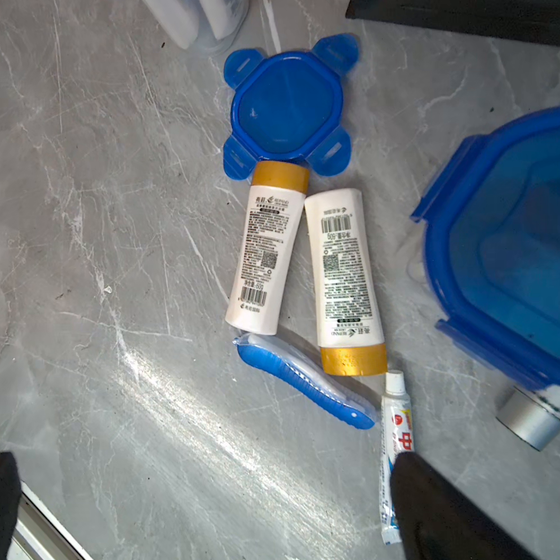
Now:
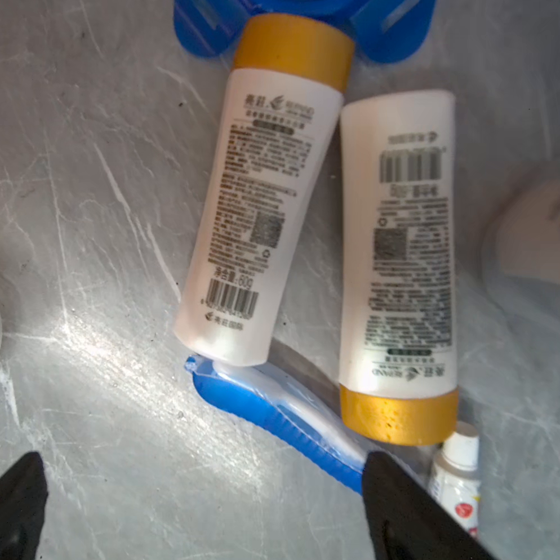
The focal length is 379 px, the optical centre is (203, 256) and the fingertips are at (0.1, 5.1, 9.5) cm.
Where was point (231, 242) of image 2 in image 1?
[252, 267]
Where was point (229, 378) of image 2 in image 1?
[256, 345]
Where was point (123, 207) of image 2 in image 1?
[199, 257]
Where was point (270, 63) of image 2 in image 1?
[266, 182]
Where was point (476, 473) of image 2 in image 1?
[402, 396]
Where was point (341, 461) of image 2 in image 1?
[323, 393]
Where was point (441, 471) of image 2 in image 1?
[384, 398]
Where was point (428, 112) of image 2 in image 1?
[341, 198]
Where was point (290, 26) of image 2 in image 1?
[275, 165]
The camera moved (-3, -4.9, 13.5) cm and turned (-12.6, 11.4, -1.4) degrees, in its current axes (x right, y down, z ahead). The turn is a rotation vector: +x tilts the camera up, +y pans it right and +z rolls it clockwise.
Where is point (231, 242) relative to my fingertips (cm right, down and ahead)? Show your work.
Match in image 1: (252, 267)
Lens distortion: small
Corrected for the turn = (252, 267) rotated by (12.6, -11.4, 1.4) degrees = (177, 183)
Shift in y = 183 - 242 = -59 px
Pixels from centre = 183 - 256 = -73 px
Depth = (focal length × move down - pixels from centre × move ahead) / shift = (379 × (-4.9) - (-73) × 13.5) / (-59) = (-1857.1 - (-985.5)) / (-59) = -871.6 / (-59) = 14.8 cm
Right of the camera = (x - centre x) × depth / focal length = (231 - 203) × 14.8 / 379 = 1.1 cm
Down from the camera = (y - centre y) × depth / focal length = (242 - 256) × 14.8 / 379 = -0.5 cm
Offset = (right, down, depth) - fingertips = (1.1, -0.5, 14.8) - (0.1, 5.1, 9.5) = (1.0, -5.6, 5.3) cm
Would closing now pinch that exact spot? no
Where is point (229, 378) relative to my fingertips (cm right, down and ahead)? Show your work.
Match in image 1: (256, 345)
Lens distortion: small
Corrected for the turn = (256, 345) rotated by (12.6, -11.4, 1.4) degrees = (178, 260)
Shift in y = 260 - 378 = -118 px
Pixels from centre = 260 - 256 = 4 px
Depth = (focal length × move down - pixels from centre × move ahead) / shift = (379 × (-4.9) - 4 × 13.5) / (-118) = (-1857.1 - 54) / (-118) = -1911.1 / (-118) = 16.2 cm
Right of the camera ≈ 1.1 cm
Down from the camera ≈ 4.9 cm
Offset = (right, down, depth) - fingertips = (1.1, 4.9, 16.2) - (0.1, 5.1, 9.5) = (1.0, -0.2, 6.7) cm
Would closing now pinch that exact spot? no
